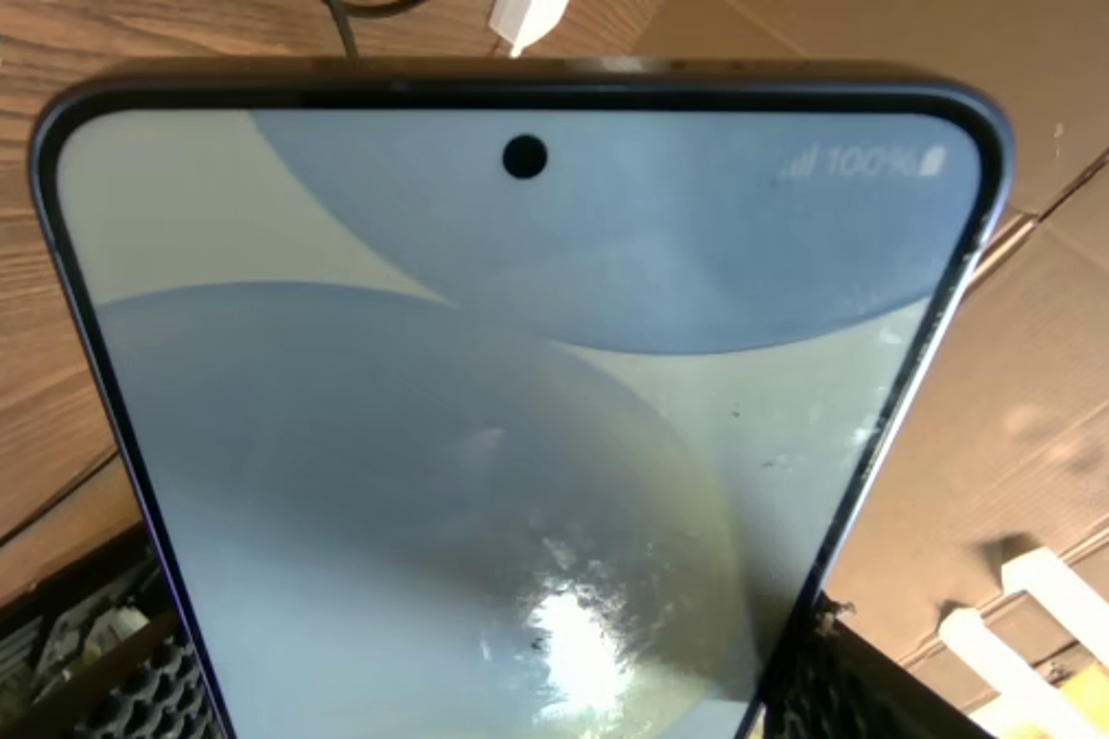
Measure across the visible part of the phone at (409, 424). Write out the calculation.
True span ≈ 7.8 cm
Endpoints: (112, 424), (897, 424)
Apparent span = 897 - 112 = 785 px
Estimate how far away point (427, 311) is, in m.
0.063
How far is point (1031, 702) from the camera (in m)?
0.878
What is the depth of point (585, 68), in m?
0.055
